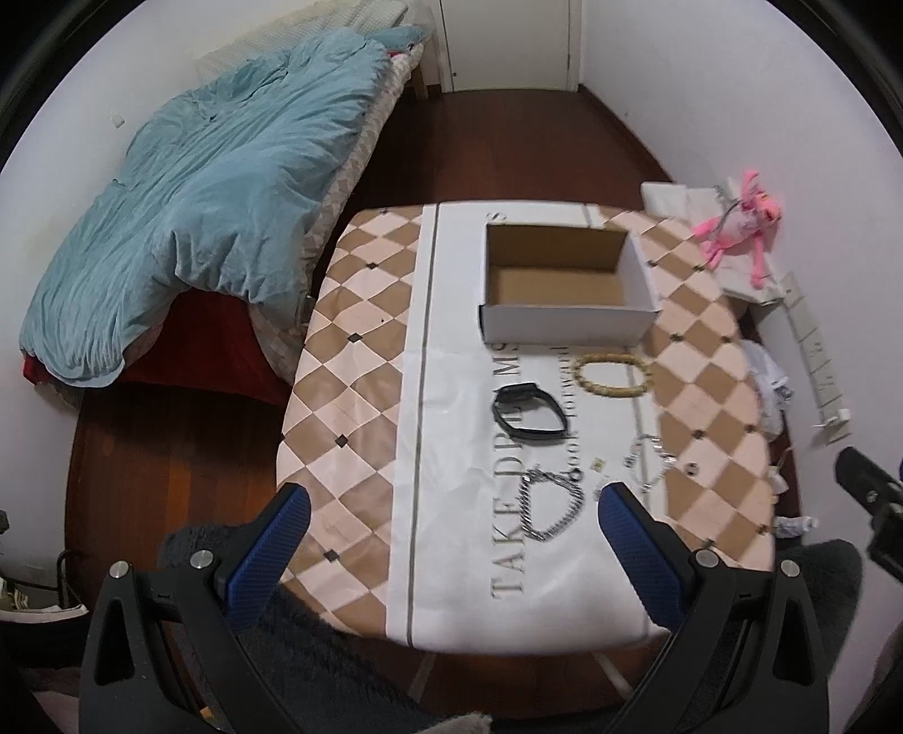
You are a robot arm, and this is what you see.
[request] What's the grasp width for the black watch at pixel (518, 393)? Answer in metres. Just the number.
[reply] 0.072
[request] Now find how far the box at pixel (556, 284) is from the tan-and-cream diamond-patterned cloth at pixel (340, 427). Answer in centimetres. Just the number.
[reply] 30.5
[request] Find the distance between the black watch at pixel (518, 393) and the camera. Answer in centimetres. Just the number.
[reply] 33.1
